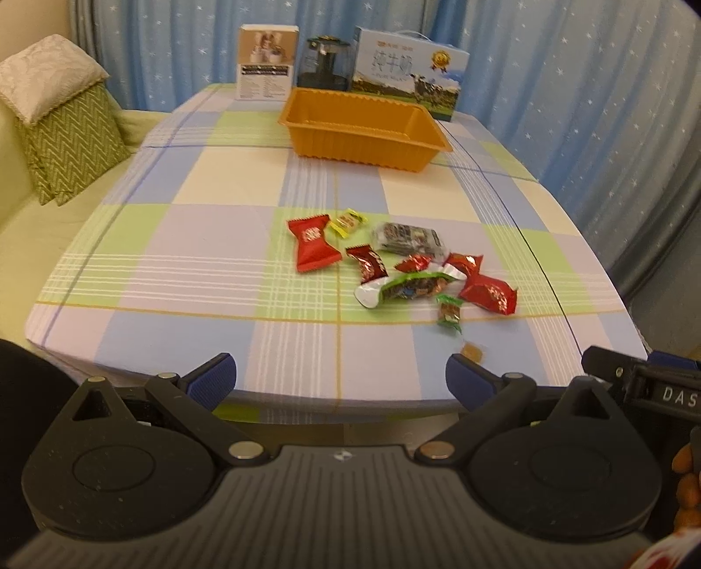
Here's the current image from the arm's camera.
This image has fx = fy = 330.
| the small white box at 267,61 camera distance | 0.624 meters |
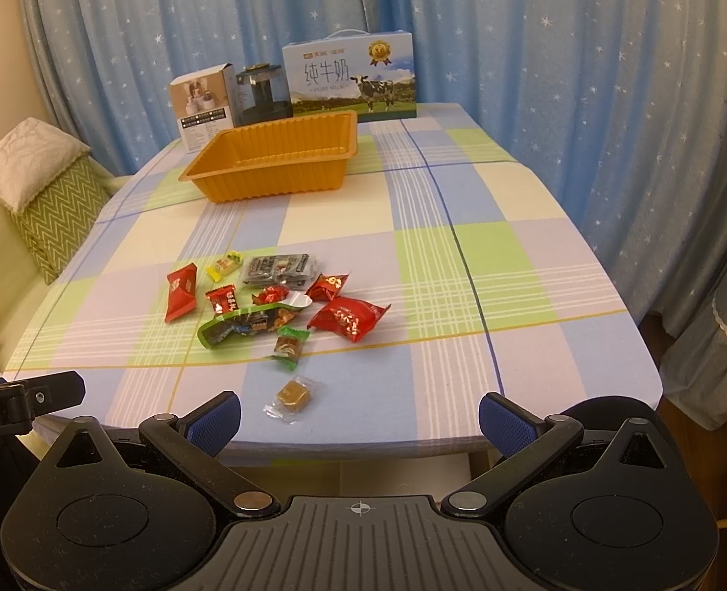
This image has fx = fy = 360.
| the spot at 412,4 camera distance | 0.693 meters |
